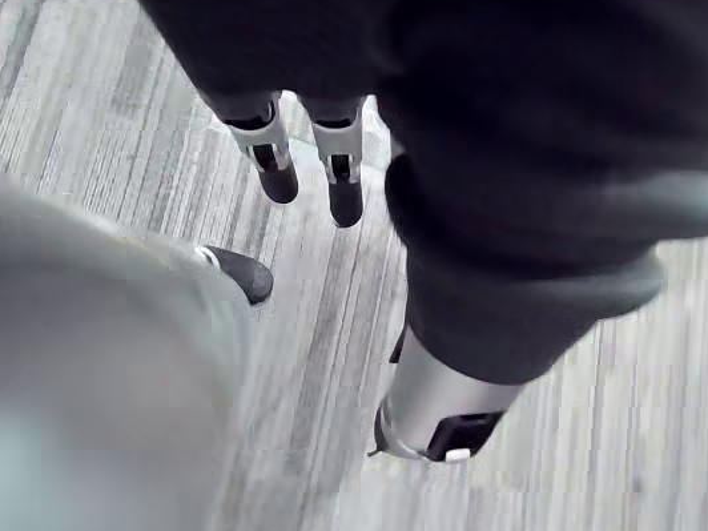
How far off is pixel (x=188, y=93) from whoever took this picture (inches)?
22.8 inches.
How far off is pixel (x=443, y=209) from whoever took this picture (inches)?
2.5 inches.
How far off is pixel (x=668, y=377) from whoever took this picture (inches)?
31.8 inches.
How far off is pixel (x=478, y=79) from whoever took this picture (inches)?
2.0 inches.
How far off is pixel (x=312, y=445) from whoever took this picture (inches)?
23.0 inches.
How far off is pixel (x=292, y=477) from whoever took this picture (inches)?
22.6 inches.
